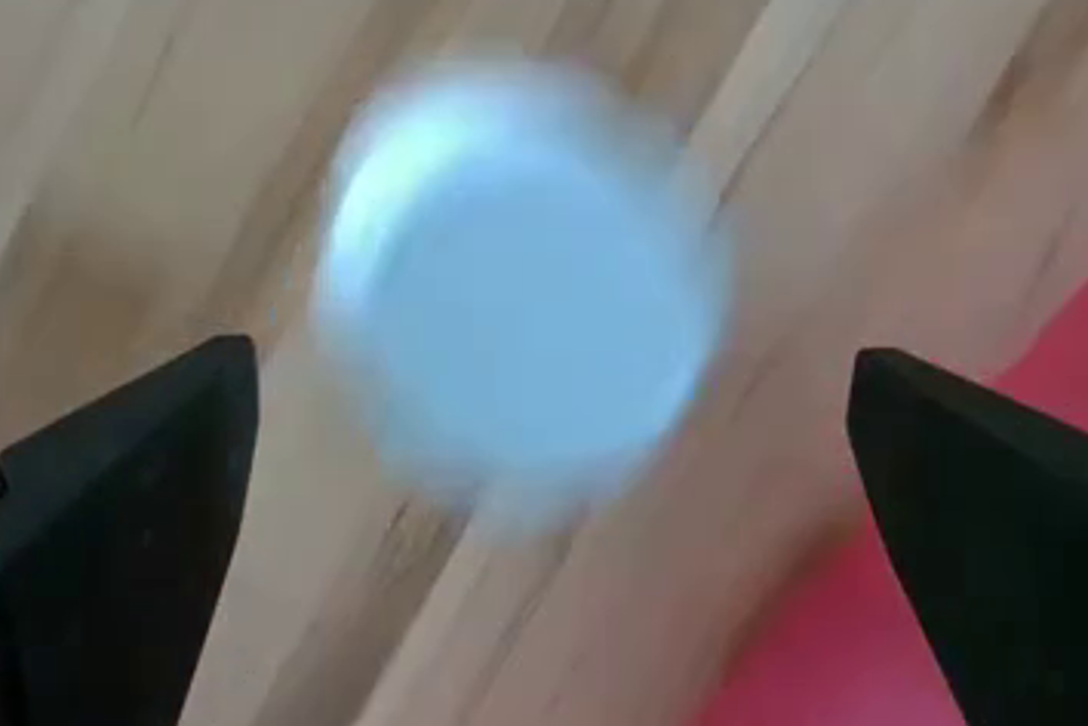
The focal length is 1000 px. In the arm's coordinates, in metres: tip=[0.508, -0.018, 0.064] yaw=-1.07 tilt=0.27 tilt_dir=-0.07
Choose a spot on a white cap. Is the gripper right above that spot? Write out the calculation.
White cap: pixel (520, 312)
Going straight down, the gripper lands at: (572, 399)
Error right in the picture ~ -0.008 m
Error up in the picture ~ 0.013 m
Picture right, in the arm's axes = (cos(yaw), sin(yaw)) = (cos(-1.07), sin(-1.07)) = (0.480, -0.877)
Picture up, in the arm's axes = (-sin(yaw), cos(yaw)) = (0.877, 0.480)
Move = error right * picture right + error up * picture up = -0.008 * (0.480, -0.877) + 0.013 * (0.877, 0.480) = (0.008, 0.013) m
New position = tip + move = (0.508, -0.018) + (0.008, 0.013) = (0.516, -0.005) m
Distance to move = sqrt(0.008**2 + 0.013**2) = 0.015 m
Lined up (within 0.02 m)? 0.015 < 0.02, so yes
